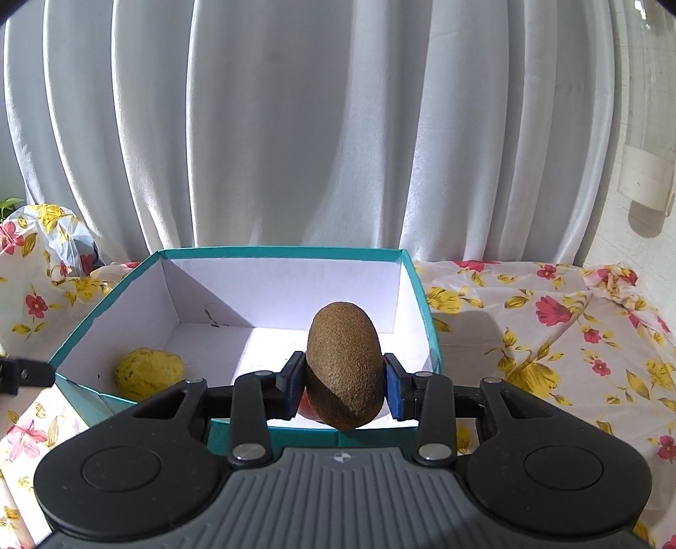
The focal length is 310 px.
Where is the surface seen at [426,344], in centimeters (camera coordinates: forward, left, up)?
(21.1, -5.9, -4.2)

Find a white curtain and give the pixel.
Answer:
[338, 127]

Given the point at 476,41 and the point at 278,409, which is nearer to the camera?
the point at 278,409

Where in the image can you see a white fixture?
[647,178]

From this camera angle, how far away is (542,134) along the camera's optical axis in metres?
0.396

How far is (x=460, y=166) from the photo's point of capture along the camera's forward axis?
0.432 meters

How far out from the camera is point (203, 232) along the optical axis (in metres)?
0.474

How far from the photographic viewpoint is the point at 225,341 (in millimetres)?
354

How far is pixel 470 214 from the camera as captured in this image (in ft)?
1.572

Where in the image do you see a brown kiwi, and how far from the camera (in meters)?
(343, 363), 0.115 meters

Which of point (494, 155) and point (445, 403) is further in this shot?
point (494, 155)

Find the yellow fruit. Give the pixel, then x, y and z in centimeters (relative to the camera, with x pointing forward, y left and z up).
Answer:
[148, 372], at (24.1, 17.6, -8.1)

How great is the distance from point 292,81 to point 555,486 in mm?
478

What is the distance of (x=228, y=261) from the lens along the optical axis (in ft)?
1.086

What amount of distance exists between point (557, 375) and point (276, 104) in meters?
0.506

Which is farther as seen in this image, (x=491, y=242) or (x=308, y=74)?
(x=491, y=242)

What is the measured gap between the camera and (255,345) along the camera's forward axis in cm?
35.0

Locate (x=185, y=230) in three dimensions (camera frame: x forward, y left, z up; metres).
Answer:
(0.485, 0.265, 0.090)

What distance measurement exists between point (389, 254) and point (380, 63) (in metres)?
0.279

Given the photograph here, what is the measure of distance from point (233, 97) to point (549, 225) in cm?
58.5

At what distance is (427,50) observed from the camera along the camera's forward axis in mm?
347
